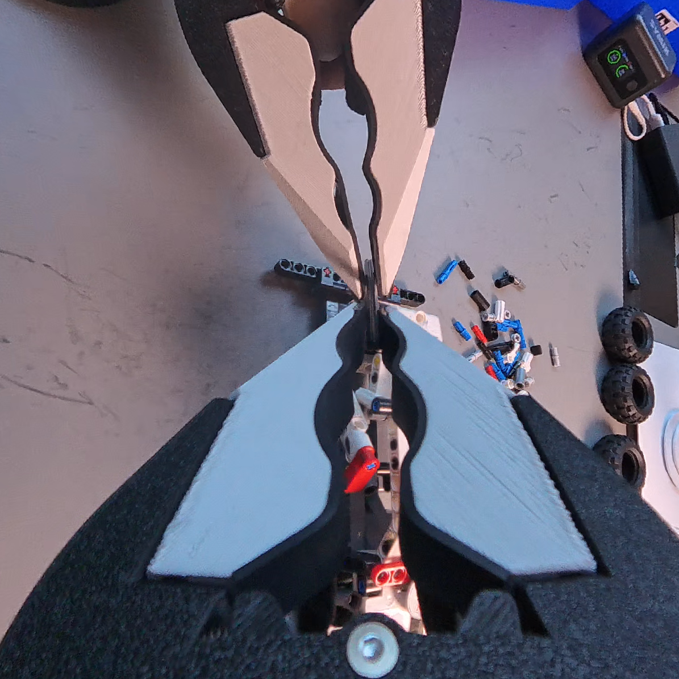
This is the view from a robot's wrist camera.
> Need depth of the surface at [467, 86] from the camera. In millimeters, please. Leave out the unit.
383
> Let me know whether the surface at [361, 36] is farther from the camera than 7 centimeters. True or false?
true
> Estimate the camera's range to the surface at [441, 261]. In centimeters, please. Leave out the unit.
33.6
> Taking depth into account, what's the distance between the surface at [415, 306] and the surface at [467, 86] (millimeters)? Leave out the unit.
211
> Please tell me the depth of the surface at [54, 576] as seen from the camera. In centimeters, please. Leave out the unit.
6.6
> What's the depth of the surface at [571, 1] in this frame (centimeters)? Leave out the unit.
46.4
